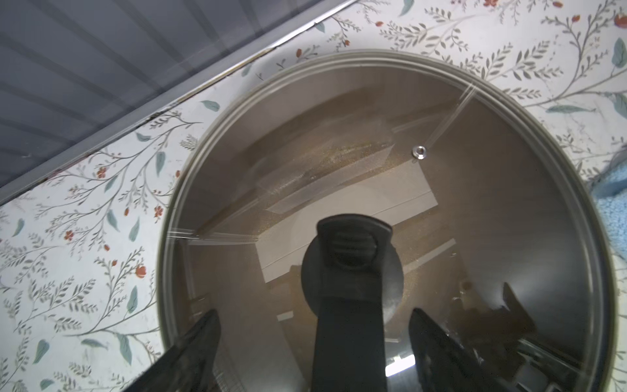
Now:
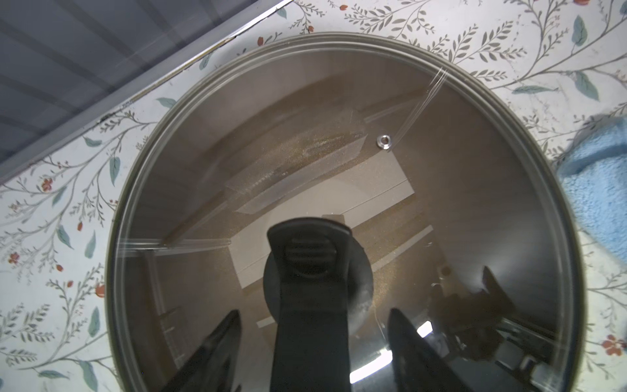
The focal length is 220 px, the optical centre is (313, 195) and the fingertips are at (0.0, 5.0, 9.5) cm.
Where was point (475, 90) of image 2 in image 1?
[508, 107]
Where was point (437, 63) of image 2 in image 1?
[470, 80]
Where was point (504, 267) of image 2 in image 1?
[526, 287]
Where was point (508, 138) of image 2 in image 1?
[541, 155]
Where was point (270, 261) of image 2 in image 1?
[312, 251]
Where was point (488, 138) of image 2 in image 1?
[519, 155]
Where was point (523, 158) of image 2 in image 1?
[557, 176]
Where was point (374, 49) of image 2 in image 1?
[408, 65]
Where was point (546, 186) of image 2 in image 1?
[580, 206]
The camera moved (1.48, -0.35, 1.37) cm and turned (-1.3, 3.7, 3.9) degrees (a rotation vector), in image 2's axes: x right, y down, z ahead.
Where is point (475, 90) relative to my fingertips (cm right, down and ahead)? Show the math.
Match in image 1: (508, 107)
Lens distortion: small
Corrected for the turn = (508, 107) rotated by (1.3, -3.7, -3.9) degrees = (480, 94)
Parallax in x = 480 - 475 = 5 px, too small to triangulate
Estimated depth ~ 13.0 cm
Right of the camera ~ 9.7 cm
Down from the camera ~ -5.8 cm
Offset = (right, down, depth) - fingertips = (9.7, -5.8, 13.0) - (0.0, 5.0, 9.5) = (9.7, -10.8, 3.5) cm
Between the fingers? no
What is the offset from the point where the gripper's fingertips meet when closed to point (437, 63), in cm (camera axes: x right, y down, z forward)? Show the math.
Match in image 1: (470, 80)
Lens distortion: small
Corrected for the turn = (470, 80) rotated by (1.3, -3.7, -3.9) degrees = (443, 69)
Parallax in x = 443 - 437 = 6 px, too small to triangulate
Estimated depth ~ 13.6 cm
Right of the camera ~ 7.7 cm
Down from the camera ~ -7.7 cm
Offset = (right, down, depth) - fingertips = (7.7, -7.7, 13.6) - (0.0, 5.0, 9.5) = (7.7, -12.7, 4.1) cm
Between the fingers? no
